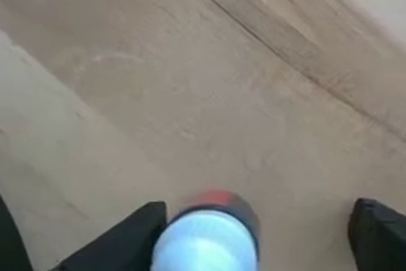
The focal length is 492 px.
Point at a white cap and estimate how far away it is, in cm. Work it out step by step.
Pixel: (205, 259)
Edge pixels: (152, 268), (254, 268)
Size in pixels = 254 - 152 = 102 px
Actual size ~ 1.6 cm
Distance from the camera = focal length * actual size / size in pixels = 492 * 1.6 / 102 = 7.7 cm
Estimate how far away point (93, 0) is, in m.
0.11
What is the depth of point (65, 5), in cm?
11.4
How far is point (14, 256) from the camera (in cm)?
11.0
